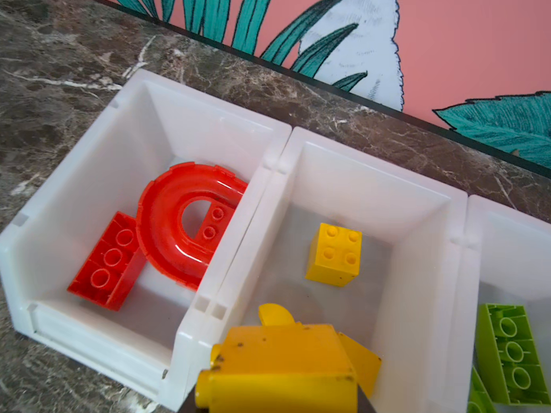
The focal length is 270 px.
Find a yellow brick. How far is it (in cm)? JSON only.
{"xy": [282, 375], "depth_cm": 7.2}
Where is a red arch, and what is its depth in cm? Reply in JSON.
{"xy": [179, 235], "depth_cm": 20.0}
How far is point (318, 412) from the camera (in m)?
0.072
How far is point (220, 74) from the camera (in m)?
0.304
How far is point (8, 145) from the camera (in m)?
0.256
